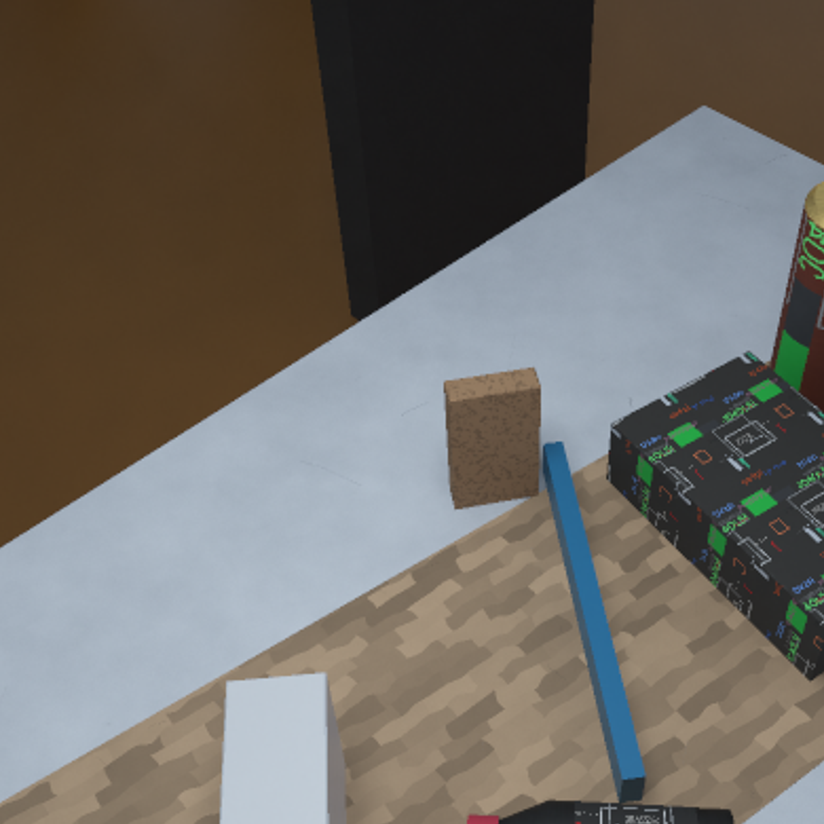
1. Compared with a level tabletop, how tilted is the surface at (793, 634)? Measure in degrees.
90
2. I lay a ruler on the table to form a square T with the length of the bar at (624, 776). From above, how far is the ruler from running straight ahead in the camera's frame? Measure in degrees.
84
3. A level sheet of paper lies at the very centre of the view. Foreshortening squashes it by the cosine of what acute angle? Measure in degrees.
45
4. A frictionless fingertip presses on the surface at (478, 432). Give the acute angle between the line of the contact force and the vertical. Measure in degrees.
90
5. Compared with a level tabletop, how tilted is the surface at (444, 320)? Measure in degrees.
0
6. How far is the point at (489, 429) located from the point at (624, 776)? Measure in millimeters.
190
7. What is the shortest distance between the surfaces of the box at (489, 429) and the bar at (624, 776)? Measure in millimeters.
5
